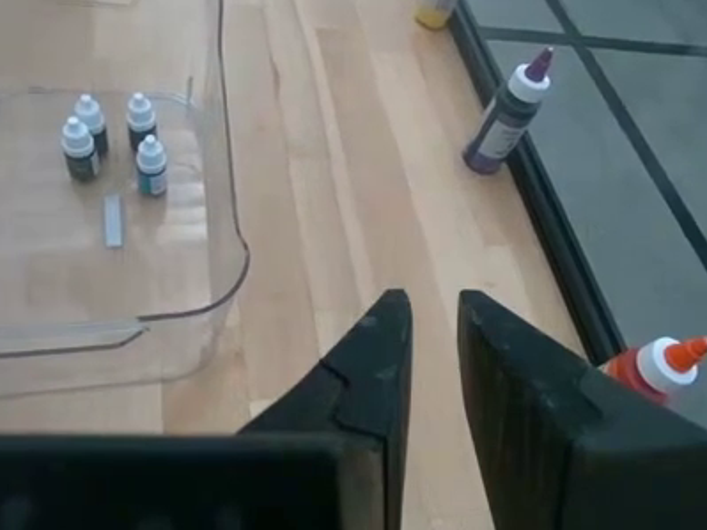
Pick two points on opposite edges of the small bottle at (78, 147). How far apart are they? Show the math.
Actual size ≈ 4.4 cm
Edge pixels: (71, 117), (86, 179)
Size in the image = √((86 − 71)² + (179 − 117)²) = 64 px
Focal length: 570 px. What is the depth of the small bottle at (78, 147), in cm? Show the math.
Depth = focal length × actual size ÷ size in the image = 570 × 4.4 ÷ 64 = 39.2 cm
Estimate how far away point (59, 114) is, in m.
0.413
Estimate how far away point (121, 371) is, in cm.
32.6
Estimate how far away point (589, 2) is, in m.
2.419
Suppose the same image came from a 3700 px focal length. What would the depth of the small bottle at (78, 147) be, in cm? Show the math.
Depth = focal length × actual size ÷ size in the image = 3700 × 4.4 ÷ 64 = 254.4 cm
